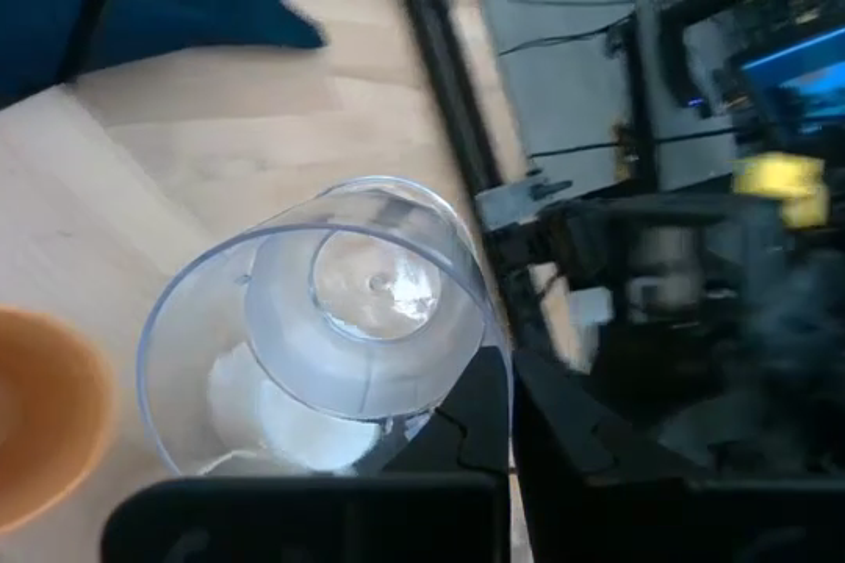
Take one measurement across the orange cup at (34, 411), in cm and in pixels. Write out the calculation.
Actual size: about 7.3 cm
Edge pixels: (34, 313), (34, 515)
Apparent size = 515 - 313 = 202 px
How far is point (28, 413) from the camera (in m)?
0.238
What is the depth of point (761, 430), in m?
0.168
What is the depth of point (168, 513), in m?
0.036
